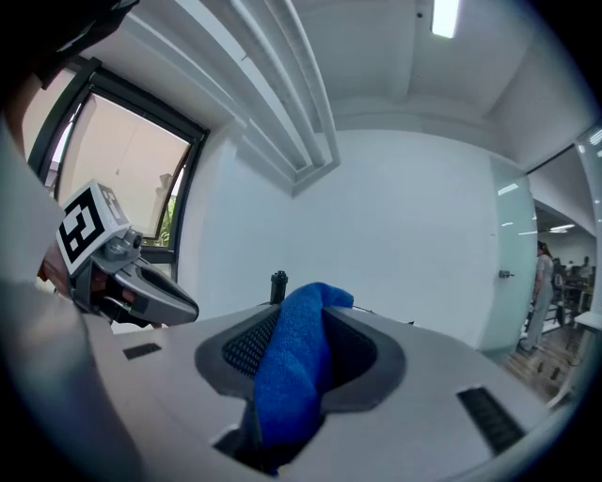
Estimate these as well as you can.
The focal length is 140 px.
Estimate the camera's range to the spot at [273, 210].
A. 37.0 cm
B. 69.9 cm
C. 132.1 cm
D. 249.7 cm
C
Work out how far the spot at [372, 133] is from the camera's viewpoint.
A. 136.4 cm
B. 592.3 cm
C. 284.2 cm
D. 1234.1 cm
A
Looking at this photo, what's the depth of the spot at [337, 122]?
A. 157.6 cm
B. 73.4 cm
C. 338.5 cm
A
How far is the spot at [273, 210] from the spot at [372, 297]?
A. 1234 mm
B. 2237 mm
A
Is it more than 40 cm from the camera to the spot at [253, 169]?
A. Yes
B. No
A
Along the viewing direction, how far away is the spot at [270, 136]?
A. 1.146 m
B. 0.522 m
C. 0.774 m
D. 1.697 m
A
